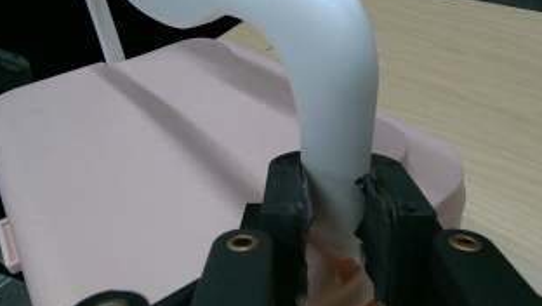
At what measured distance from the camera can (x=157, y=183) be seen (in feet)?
0.47

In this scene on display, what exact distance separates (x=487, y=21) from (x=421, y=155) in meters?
0.39

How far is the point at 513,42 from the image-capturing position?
40.9 cm

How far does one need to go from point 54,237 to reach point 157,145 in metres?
0.06

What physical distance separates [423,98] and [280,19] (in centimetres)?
35.1

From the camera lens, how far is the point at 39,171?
162 millimetres

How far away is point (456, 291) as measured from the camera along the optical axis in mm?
58

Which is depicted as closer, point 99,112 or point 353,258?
point 353,258

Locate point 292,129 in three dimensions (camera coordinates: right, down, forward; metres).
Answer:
(0.010, -0.010, 0.169)

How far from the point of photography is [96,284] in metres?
0.10

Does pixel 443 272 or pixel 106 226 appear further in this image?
pixel 106 226

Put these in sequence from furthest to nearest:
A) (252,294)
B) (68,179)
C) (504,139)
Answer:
(504,139) > (68,179) > (252,294)

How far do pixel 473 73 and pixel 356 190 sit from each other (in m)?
0.37

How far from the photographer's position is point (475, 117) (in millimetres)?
351

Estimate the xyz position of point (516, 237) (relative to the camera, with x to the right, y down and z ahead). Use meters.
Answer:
(0.181, 0.062, 0.262)

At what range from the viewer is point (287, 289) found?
0.252ft

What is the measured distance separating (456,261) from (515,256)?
0.801 feet

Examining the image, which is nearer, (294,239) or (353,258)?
(294,239)

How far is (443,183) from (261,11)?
3.93 inches

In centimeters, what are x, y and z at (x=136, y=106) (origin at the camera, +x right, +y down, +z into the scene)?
(-6.7, -2.3, 19.6)

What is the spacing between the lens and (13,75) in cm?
24.9

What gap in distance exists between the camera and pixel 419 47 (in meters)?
0.45

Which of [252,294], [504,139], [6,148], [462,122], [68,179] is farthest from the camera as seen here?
[462,122]
